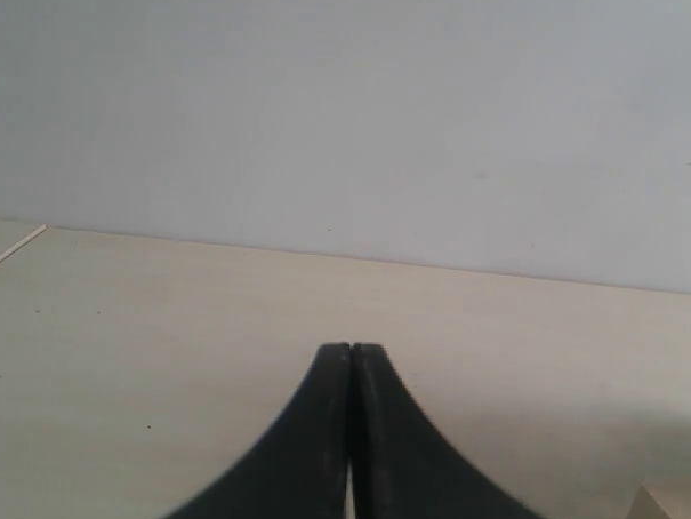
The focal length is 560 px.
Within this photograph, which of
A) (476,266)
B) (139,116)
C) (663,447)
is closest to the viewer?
(663,447)

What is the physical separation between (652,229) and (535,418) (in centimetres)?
33.5

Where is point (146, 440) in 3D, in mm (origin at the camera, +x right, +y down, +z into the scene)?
(-139, 127, 405)

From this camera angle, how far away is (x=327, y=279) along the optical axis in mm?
642

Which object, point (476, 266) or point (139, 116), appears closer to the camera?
point (139, 116)

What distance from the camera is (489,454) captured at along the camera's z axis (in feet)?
1.376

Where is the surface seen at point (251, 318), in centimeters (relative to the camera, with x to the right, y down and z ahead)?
(-9.2, 5.8, 55.7)

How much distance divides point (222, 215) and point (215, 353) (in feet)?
0.770

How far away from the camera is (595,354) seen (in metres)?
0.550

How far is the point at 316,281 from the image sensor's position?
637mm

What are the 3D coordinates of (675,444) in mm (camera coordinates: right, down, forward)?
(257, 143, 446)

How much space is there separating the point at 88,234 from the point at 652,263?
27.09 inches

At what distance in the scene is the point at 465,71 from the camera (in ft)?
1.923

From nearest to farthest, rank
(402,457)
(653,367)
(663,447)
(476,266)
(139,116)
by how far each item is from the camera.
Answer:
(402,457) → (663,447) → (653,367) → (139,116) → (476,266)

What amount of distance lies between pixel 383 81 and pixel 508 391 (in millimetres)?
337

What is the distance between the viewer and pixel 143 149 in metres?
0.651

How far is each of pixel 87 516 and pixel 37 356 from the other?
181 millimetres

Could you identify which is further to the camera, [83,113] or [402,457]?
[83,113]

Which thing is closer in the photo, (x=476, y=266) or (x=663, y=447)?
(x=663, y=447)

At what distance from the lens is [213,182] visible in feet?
2.189

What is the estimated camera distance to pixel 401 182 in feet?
2.138

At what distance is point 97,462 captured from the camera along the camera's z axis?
0.384 m

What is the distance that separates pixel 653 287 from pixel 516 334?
24.9cm
